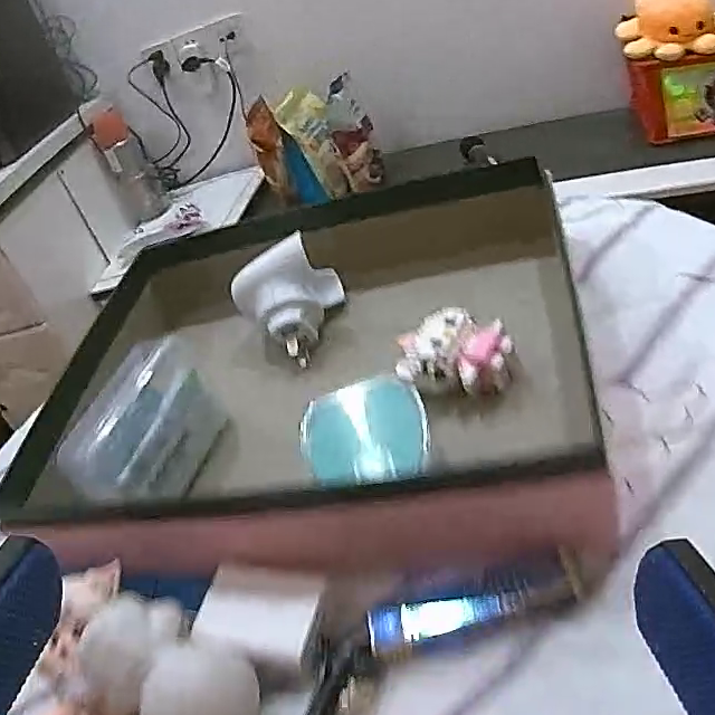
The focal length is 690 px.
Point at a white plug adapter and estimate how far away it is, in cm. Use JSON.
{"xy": [288, 284], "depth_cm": 38.8}
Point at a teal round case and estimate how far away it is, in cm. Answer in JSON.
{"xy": [368, 429], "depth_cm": 28.4}
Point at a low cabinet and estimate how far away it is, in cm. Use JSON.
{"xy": [692, 167], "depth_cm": 99.8}
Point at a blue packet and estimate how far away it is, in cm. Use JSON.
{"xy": [466, 608], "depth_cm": 23.3}
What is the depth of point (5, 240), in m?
1.112
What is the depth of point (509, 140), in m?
1.279
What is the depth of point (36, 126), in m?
1.267
